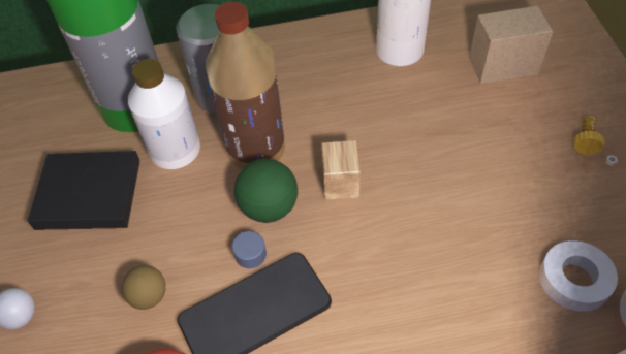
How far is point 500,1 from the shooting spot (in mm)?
867

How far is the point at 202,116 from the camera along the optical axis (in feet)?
2.542

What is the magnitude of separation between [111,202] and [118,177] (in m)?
0.034

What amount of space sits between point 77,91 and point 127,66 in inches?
6.34

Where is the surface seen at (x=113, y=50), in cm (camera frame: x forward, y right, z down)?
(65.9, -20.9, -13.3)

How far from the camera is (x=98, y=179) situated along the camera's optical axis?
0.702 metres

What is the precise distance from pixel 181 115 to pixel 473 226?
326 millimetres

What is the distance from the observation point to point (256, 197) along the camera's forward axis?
636 millimetres

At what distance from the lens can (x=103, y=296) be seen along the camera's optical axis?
642mm

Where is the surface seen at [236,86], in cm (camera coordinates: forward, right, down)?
(61.0, -7.4, -8.7)

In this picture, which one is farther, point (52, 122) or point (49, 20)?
point (49, 20)

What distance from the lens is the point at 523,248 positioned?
65.7 cm

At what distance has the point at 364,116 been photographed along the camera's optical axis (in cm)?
76.4

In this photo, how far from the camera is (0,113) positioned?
31.22 inches

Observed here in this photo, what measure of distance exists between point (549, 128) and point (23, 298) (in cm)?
58.7
